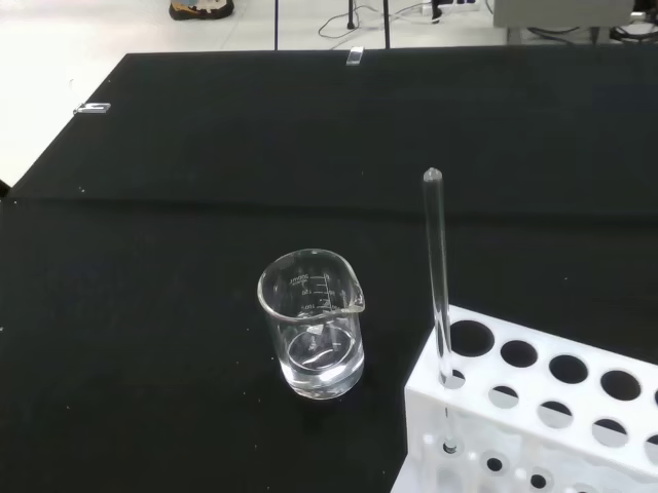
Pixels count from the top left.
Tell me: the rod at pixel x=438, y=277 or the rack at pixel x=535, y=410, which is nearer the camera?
The rod is nearer the lens.
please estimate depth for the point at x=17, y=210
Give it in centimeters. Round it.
Roughly 69 centimeters.
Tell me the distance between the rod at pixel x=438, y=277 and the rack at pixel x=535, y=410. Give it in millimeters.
Roughly 109 millimeters.
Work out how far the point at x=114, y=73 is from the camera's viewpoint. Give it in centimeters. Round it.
It's roughly 89 centimeters from the lens.
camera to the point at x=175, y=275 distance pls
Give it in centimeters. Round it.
58 centimeters or so.
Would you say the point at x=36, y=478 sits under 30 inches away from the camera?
Yes
